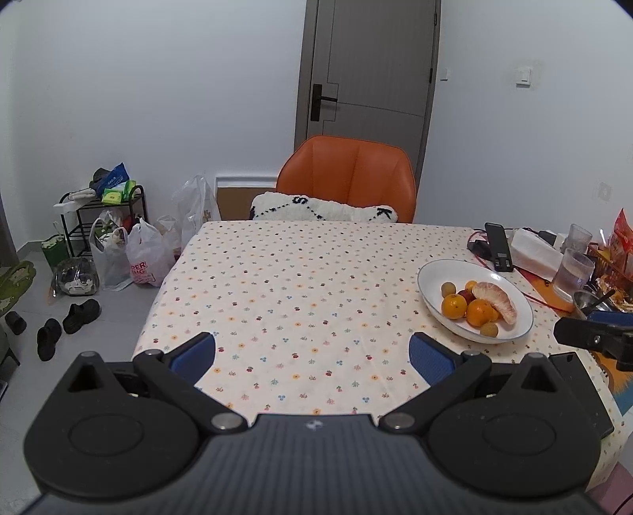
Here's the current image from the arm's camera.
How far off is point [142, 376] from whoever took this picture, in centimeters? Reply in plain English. The camera is separated from point [142, 376] by 7.7 cm.
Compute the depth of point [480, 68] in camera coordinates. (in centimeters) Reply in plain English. Along the camera's viewing axis, point [480, 68] is 112.0 cm out.
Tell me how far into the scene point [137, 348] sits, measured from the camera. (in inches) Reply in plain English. The distance between the lens and point [137, 348] is 12.3 in.
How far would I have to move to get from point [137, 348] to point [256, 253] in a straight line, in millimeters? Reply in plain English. The Euclidean distance from point [137, 348] to point [256, 253] measures 284 mm.
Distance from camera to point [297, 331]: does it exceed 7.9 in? Yes.
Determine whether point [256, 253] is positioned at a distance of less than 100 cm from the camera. Yes.
